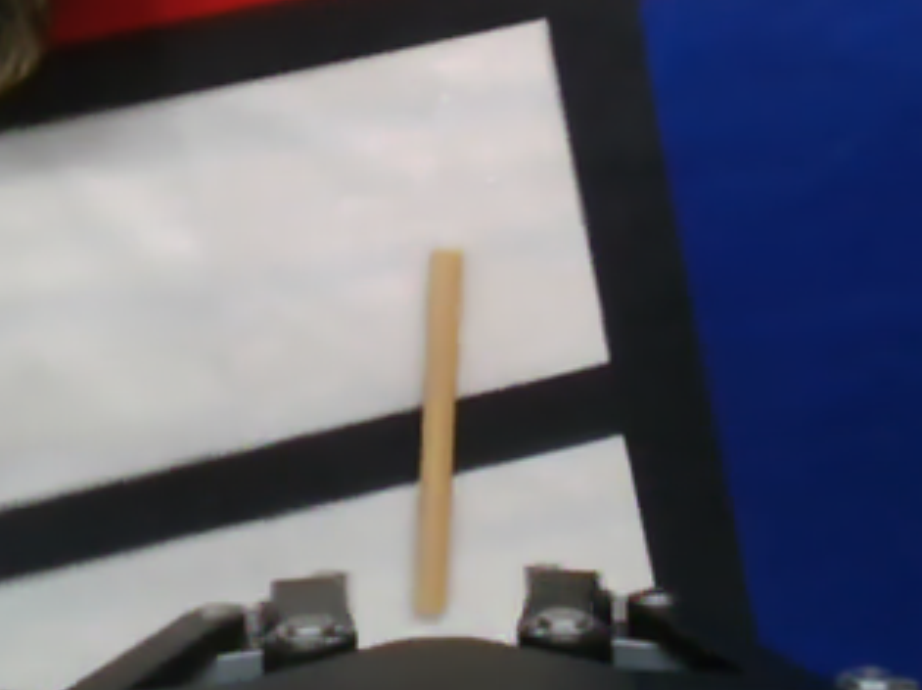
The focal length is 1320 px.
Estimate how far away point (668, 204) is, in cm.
36.8
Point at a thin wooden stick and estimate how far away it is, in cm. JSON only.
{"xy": [447, 265], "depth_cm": 36.5}
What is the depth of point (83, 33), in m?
0.352
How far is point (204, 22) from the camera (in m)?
0.354
